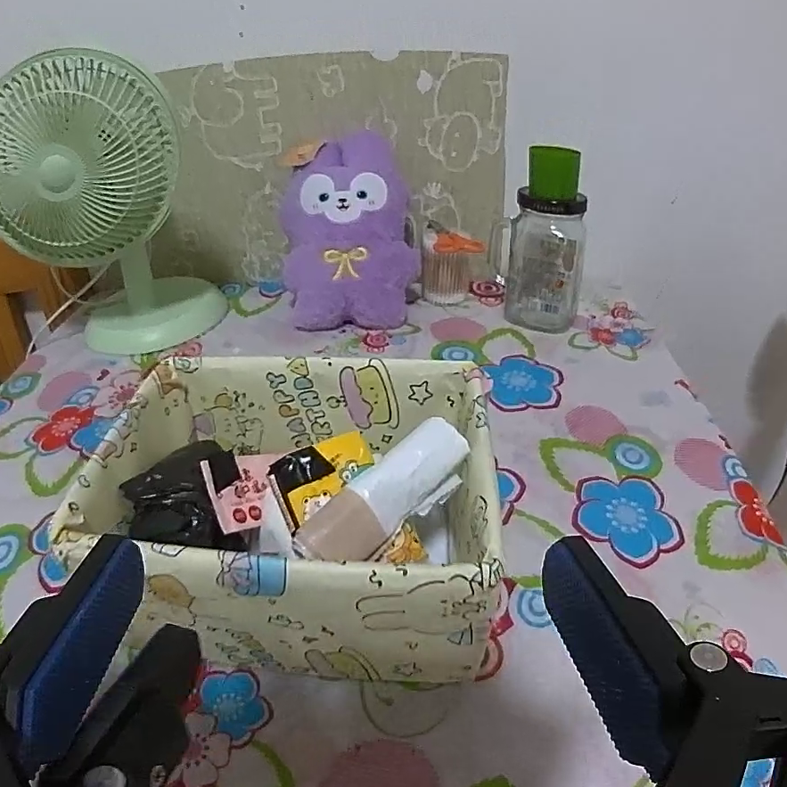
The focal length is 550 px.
> If the green fan slid into the purple plush toy, which way would the purple plush toy get knocked from the camera's view, right or left?
(A) right
(B) left
A
> Which would a vertical shutter slit moving right-to-left across the frame expose last, the green fan or the purple plush toy?
(A) the purple plush toy
(B) the green fan
B
